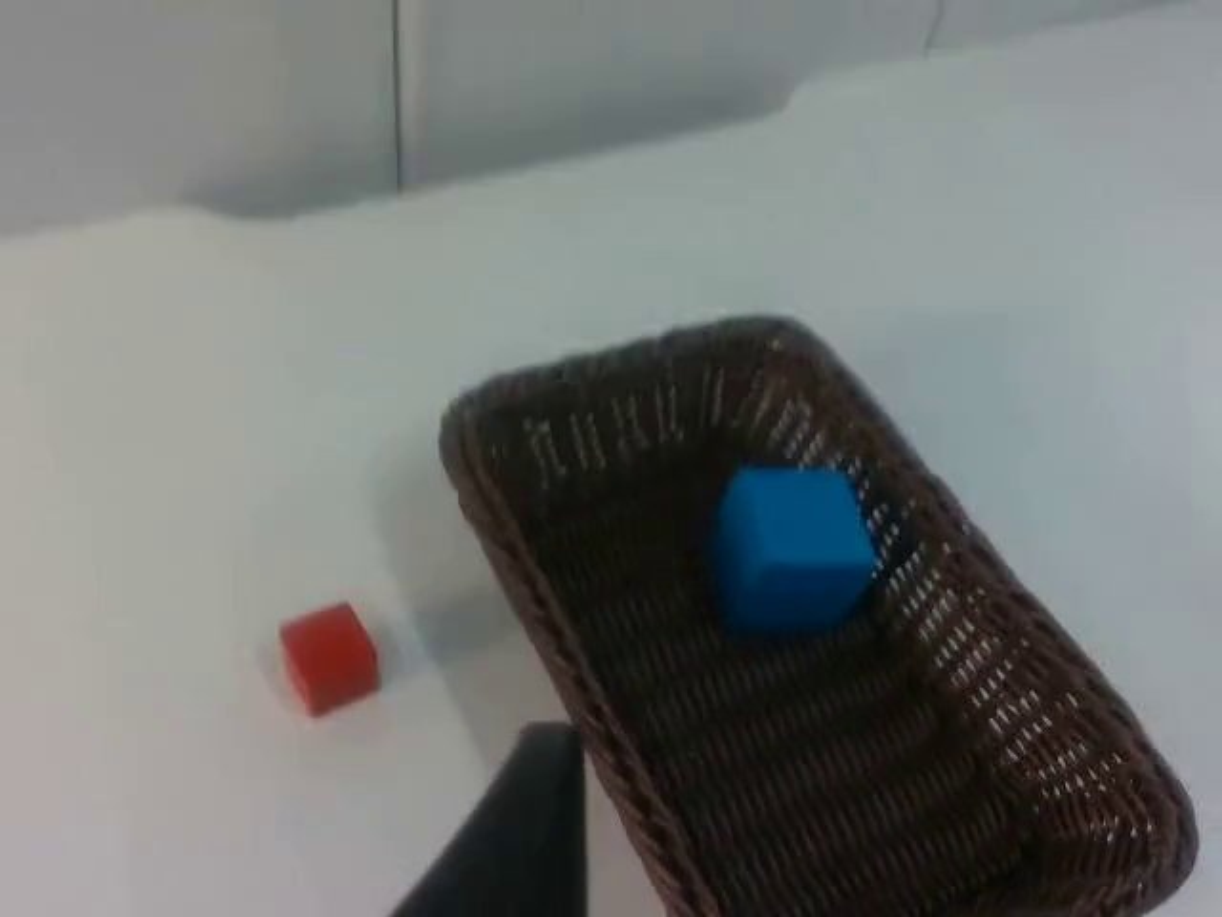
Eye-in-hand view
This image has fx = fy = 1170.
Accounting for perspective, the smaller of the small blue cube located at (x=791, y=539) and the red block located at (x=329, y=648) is the red block.
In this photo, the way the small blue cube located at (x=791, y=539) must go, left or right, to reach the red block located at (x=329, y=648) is left.
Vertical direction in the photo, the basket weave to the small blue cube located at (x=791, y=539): up.
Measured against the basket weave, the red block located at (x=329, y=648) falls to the left in the image.
